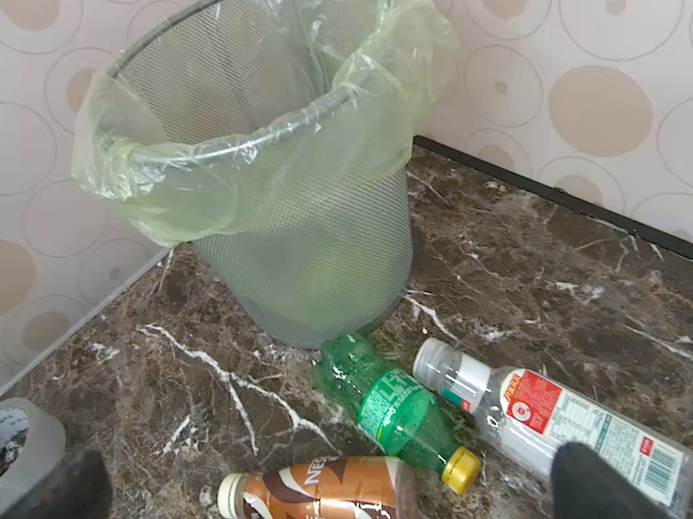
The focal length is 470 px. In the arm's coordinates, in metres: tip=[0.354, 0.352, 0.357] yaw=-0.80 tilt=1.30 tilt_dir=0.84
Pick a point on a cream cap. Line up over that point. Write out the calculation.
Cream cap: at (232, 497)
Going straight down, the gripper lands: below the picture
Gap right in the picture ~ -0.161 m
Gap up in the picture ~ 0.098 m
Picture right, in the arm's axes = (cos(yaw), sin(yaw)) = (cos(-0.80), sin(-0.80)) = (0.697, -0.717)
Picture up, in the arm's axes = (-sin(yaw), cos(yaw)) = (0.717, 0.697)
Move = gap right * picture right + gap up * picture up = -0.161 * (0.697, -0.717) + 0.098 * (0.717, 0.697) = (-0.042, 0.184) m
New position = tip + move = (0.354, 0.352) + (-0.042, 0.184) = (0.312, 0.536) m
Length of the move = sqrt((-0.042)**2 + 0.184**2) = 0.189 m
Lined up to begin with (within 0.02 m)? 0.189 >= 0.02, so no
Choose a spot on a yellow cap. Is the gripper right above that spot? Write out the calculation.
Yellow cap: at (461, 470)
Going straight down, the gripper lands: below the picture
Gap right in the picture ~ 0.031 m
Gap up in the picture ~ 0.099 m
Picture right, in the arm's axes = (cos(yaw), sin(yaw)) = (cos(-0.80), sin(-0.80)) = (0.697, -0.717)
Picture up, in the arm's axes = (-sin(yaw), cos(yaw)) = (0.717, 0.697)
Move = gap right * picture right + gap up * picture up = 0.031 * (0.697, -0.717) + 0.099 * (0.717, 0.697) = (0.093, 0.047) m
New position = tip + move = (0.354, 0.352) + (0.093, 0.047) = (0.447, 0.399) m
Length of the move = sqrt(0.093**2 + 0.047**2) = 0.104 m
Lined up (within 0.02 m)? 0.104 >= 0.02, so no
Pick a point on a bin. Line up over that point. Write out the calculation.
Bin: at (312, 239)
Going straight down, the gripper lands: below the picture
Gap right in the picture ~ -0.058 m
Gap up in the picture ~ 0.232 m
Picture right, in the arm's axes = (cos(yaw), sin(yaw)) = (cos(-0.80), sin(-0.80)) = (0.697, -0.717)
Picture up, in the arm's axes = (-sin(yaw), cos(yaw)) = (0.717, 0.697)
Move = gap right * picture right + gap up * picture up = -0.058 * (0.697, -0.717) + 0.232 * (0.717, 0.697) = (0.126, 0.203) m
New position = tip + move = (0.354, 0.352) + (0.126, 0.203) = (0.480, 0.555) m
Length of the move = sqrt(0.126**2 + 0.203**2) = 0.239 m
Lined up to begin with (within 0.02 m)? 0.239 >= 0.02, so no
